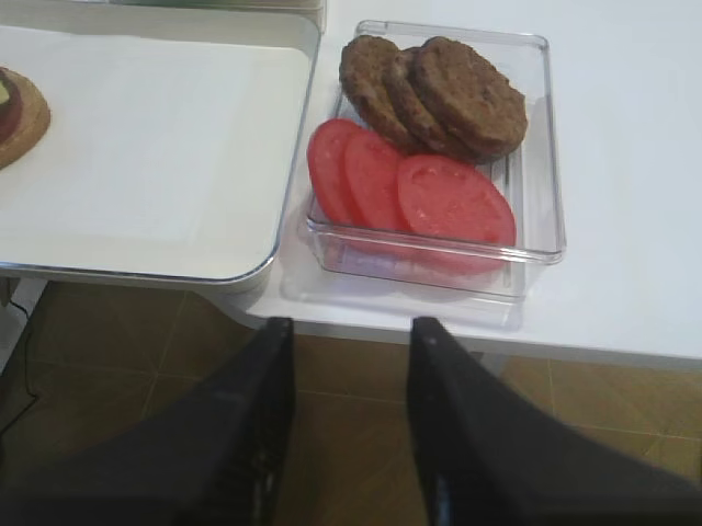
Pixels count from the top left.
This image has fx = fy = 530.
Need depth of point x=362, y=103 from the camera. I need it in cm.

That's 32.4 centimeters.

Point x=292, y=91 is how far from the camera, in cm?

40.9 centimeters, roughly.

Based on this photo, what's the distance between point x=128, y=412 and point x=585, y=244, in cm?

Close to 104.2 centimeters.

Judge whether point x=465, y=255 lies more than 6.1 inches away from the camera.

yes

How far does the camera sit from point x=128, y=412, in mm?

1108 millimeters, roughly.

